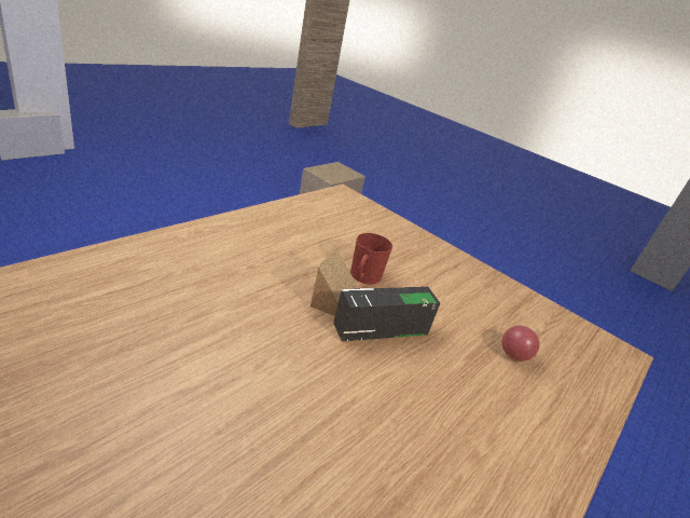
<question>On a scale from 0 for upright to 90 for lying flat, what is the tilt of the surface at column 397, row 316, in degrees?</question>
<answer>0°.</answer>
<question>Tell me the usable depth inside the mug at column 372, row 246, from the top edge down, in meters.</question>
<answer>0.08 m.</answer>
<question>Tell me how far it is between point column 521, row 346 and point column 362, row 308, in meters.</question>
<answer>0.30 m.</answer>
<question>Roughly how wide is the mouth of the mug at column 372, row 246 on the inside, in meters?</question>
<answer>0.08 m.</answer>
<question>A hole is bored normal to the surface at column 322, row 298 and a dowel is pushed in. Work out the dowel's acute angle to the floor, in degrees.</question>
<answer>0°.</answer>
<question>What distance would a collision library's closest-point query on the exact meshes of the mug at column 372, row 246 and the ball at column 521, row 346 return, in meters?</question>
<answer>0.27 m.</answer>
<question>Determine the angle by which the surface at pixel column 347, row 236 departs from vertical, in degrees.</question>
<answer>90°.</answer>
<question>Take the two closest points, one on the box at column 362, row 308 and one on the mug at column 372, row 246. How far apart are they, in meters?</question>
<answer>0.10 m.</answer>
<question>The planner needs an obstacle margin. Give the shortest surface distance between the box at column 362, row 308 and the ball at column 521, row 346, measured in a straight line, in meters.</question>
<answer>0.14 m.</answer>
